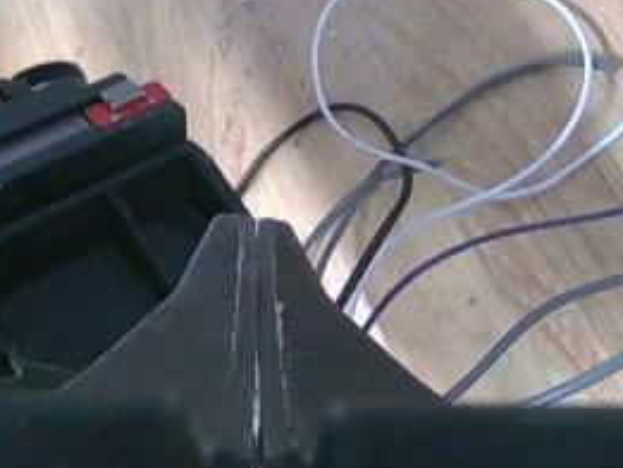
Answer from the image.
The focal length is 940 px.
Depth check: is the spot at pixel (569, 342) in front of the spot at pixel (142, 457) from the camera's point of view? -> nope
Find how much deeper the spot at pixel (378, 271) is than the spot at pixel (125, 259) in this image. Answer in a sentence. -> In this image, the spot at pixel (378, 271) is behind the spot at pixel (125, 259) by roughly 86 mm.
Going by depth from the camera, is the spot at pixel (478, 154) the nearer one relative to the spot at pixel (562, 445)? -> nope
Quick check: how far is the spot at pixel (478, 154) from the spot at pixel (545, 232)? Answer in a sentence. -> In the real scene, the spot at pixel (478, 154) and the spot at pixel (545, 232) are separated by 31 mm, point to point.
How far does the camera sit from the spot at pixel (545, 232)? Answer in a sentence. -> Relative to the camera, the spot at pixel (545, 232) sits at a depth of 257 mm.
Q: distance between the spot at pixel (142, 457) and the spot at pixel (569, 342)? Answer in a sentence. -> The direct distance between the spot at pixel (142, 457) and the spot at pixel (569, 342) works out to 224 mm.
